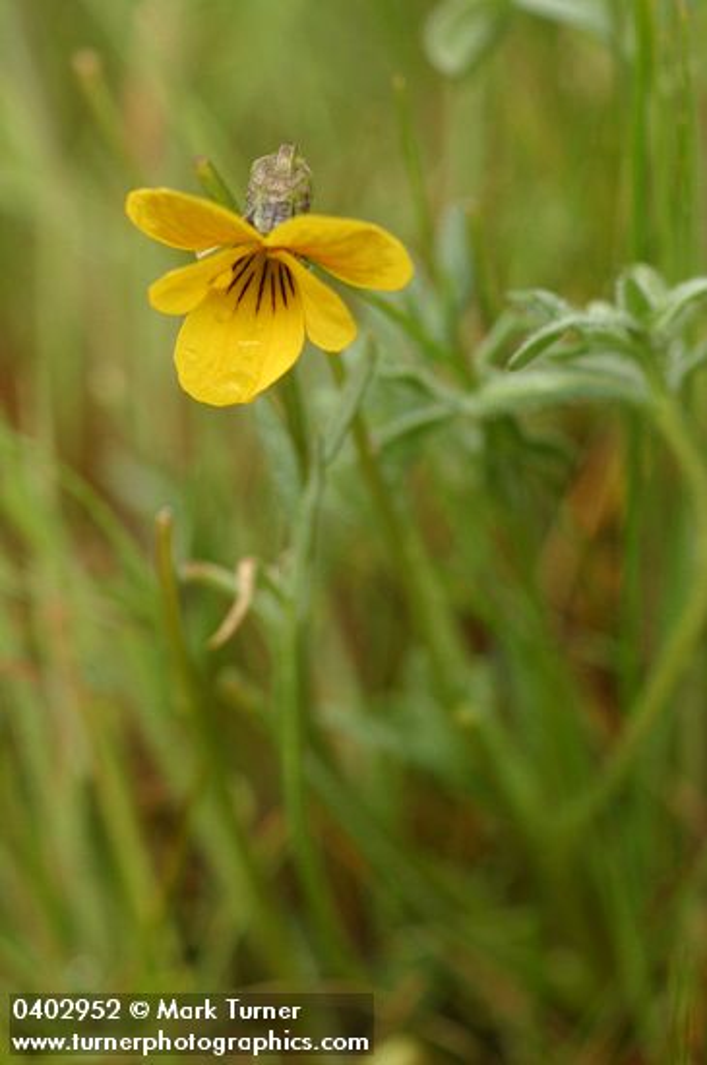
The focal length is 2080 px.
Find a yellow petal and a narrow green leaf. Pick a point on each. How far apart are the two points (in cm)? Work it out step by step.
Yellow petal: at (241, 335), depth ≈ 14.4 cm
Narrow green leaf: at (541, 341), depth ≈ 14.3 cm
Offset in the image plane ≈ 2.1 cm
Depth offset = 14.4 − 14.3 = 0.1 cm
Distance = √(offset in the image plane² + depth offset²) = √(2.1² + 0.1²) = 2.1 cm
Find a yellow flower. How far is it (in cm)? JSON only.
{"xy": [258, 289], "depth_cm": 14.6}
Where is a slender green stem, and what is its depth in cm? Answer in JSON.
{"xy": [299, 694], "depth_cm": 16.1}
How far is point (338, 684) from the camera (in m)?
0.208
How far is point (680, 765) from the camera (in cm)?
20.0
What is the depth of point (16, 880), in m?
0.185
